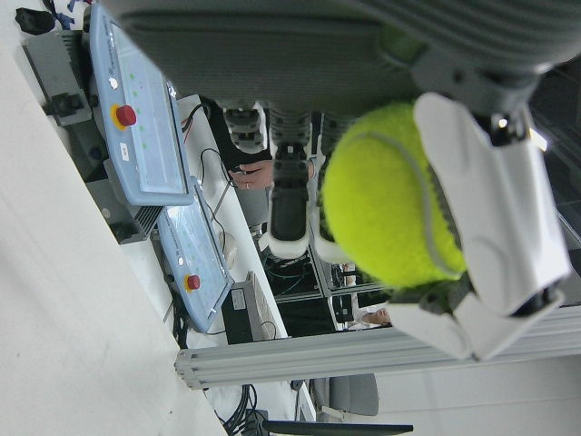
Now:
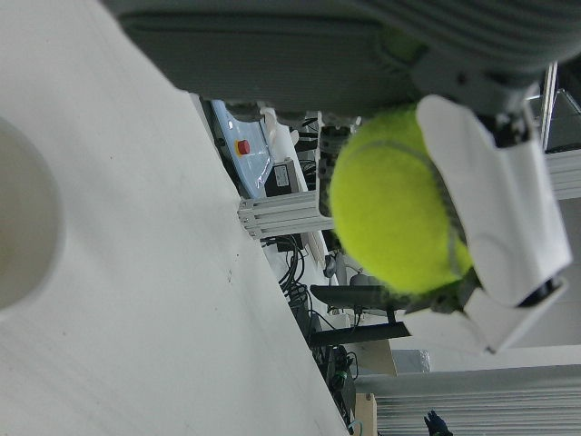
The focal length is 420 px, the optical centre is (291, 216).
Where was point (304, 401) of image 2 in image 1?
out of view
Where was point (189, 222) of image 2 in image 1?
[110, 396]
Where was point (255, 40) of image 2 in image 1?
on the gripper
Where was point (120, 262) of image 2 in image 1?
out of view
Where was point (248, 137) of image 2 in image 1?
[200, 269]
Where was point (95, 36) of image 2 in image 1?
[18, 233]
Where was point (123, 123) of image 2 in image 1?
[40, 312]
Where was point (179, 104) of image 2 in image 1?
[112, 270]
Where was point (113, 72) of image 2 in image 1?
[34, 262]
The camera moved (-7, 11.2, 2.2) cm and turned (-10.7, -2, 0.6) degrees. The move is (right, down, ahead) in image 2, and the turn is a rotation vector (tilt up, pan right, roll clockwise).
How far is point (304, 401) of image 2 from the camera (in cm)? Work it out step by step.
Match in image 1: out of view, so can't triangulate
Depth by eye ~ 88.3 cm
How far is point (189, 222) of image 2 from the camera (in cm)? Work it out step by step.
Match in image 1: (110, 396)
Lens distortion: small
With the camera's turn undone = (110, 396) rotated by (10.7, 2, -0.6) degrees = (138, 309)
Shift in y = 309 - 222 = 87 px
Pixels from centre = 309 - 216 = 93 px
Depth = (focal length * move down - pixels from centre * move ahead) / shift = (420 * 11.2 - 93 * 2.2) / 87 = (4704 - 204.6) / 87 = 4499.4 / 87 = 51.7 cm
